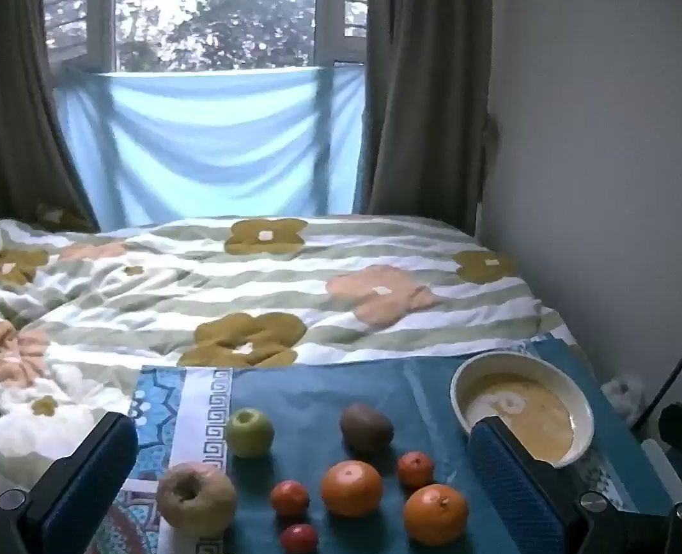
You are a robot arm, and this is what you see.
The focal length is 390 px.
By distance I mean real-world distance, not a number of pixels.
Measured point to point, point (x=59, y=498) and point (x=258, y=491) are 33 cm apart.
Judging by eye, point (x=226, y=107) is 146 cm from the camera.
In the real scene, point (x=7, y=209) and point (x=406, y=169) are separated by 174 cm, point to point.
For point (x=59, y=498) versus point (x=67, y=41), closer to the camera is point (x=59, y=498).
